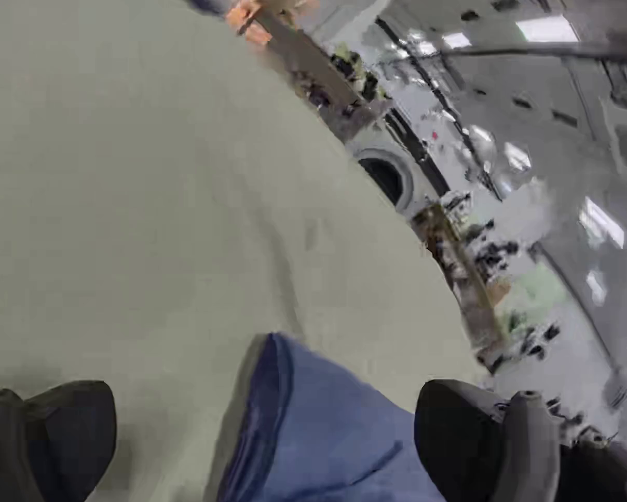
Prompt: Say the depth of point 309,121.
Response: about 78.6 cm

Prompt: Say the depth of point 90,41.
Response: about 18.3 cm

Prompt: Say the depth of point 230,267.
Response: about 20.9 cm

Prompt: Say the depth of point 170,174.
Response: about 20.1 cm

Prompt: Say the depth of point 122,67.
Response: about 20.8 cm

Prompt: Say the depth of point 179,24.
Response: about 40.2 cm

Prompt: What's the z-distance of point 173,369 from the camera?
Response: about 13.4 cm

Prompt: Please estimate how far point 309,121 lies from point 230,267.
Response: about 69.2 cm

